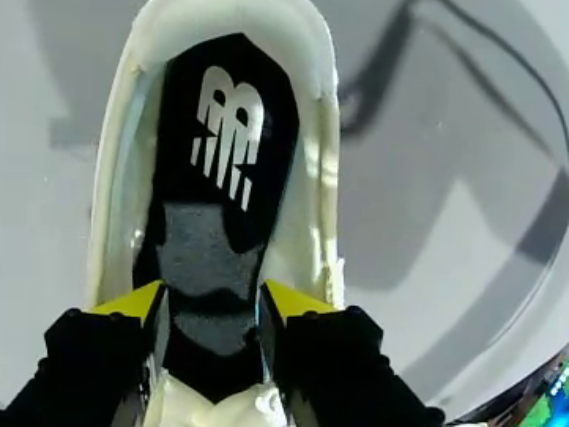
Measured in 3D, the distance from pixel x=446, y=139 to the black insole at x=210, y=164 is 17 centimetres.
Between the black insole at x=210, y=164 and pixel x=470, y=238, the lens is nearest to the black insole at x=210, y=164.
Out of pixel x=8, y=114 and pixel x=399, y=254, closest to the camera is pixel x=8, y=114.
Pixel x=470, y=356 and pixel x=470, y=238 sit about 18 centimetres from each other.
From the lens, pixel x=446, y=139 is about 22 centimetres away.
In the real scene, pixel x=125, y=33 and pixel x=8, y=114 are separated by 9 centimetres, point to point.
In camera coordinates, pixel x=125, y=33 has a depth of 14 centimetres.
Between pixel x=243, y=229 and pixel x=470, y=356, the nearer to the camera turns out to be pixel x=243, y=229.
